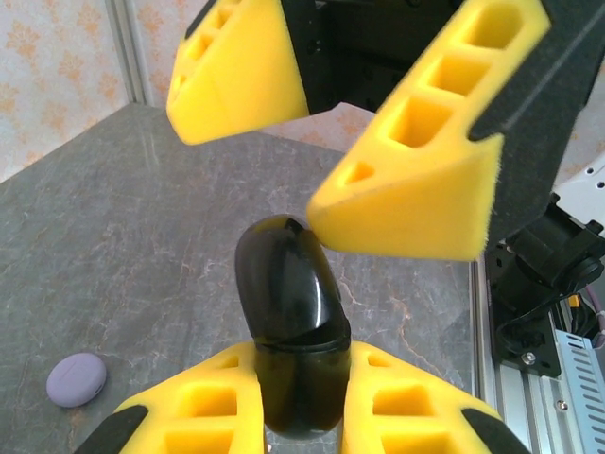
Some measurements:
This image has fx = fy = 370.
the depth at pixel (x=131, y=194)? A rough figure will do. Use a full sentence.
The z-distance from the camera to pixel (x=131, y=194) is 57 cm.
the depth at pixel (x=389, y=41)? A rough figure will do. Use a full sentence.
The z-distance from the camera to pixel (x=389, y=41) is 13 cm.
the depth at pixel (x=339, y=180)? A rough figure will do. Use a full sentence.
The z-distance from the camera to pixel (x=339, y=180) is 8 cm.
the depth at pixel (x=460, y=393)? A rough figure will do. Use a full sentence.
The z-distance from the camera to pixel (x=460, y=393) is 6 cm.
the depth at pixel (x=58, y=319)? A rough figure will do. Use a full sentence.
The z-distance from the camera to pixel (x=58, y=319) is 41 cm.
the depth at pixel (x=389, y=386)? A rough figure will do. Use a full sentence.
The z-distance from the camera to pixel (x=389, y=386) is 7 cm.
Please tell me the depth of pixel (x=199, y=377) as seen from the camera. A rough figure will do. Use a full sentence.
From the viewpoint of this photo, pixel (x=199, y=377) is 7 cm away.
